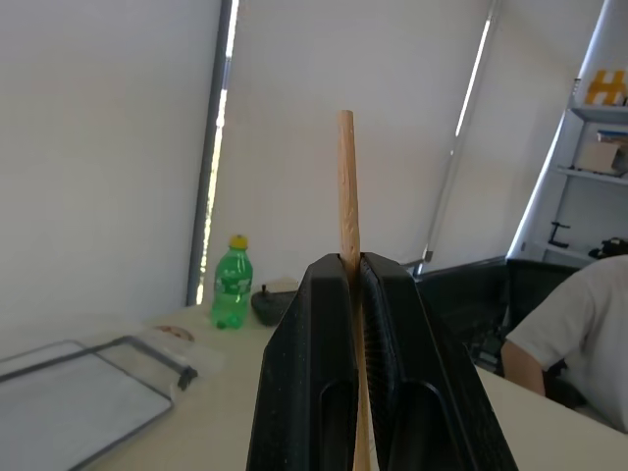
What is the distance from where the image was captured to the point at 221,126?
880 millimetres

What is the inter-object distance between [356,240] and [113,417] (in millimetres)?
428

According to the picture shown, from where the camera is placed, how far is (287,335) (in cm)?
6.8

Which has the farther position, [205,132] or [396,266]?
[205,132]

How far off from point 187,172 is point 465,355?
85.6 cm

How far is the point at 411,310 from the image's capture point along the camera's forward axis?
69 mm

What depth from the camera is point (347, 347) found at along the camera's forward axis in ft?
0.21

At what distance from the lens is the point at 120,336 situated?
1.733 ft

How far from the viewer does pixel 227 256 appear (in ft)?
2.12

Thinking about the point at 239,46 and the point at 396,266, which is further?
the point at 239,46

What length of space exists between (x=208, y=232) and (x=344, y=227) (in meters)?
0.90

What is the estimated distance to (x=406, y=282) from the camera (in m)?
0.08

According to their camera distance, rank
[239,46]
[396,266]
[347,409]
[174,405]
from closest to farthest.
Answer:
[347,409] → [396,266] → [174,405] → [239,46]

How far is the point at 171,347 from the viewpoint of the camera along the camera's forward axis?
0.51 metres

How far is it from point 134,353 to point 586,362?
96.4cm

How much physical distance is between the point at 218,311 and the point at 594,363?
2.799 feet

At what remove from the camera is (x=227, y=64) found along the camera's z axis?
82.7 centimetres

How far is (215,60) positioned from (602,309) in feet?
3.35

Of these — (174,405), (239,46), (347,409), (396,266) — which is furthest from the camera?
(239,46)

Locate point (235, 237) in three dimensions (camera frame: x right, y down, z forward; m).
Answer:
(-0.130, 0.002, 0.645)

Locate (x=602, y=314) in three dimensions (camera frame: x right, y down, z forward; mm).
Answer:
(660, 178, 874)

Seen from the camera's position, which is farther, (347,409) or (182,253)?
(182,253)

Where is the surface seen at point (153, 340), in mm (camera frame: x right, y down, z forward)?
(-217, 141, 524)
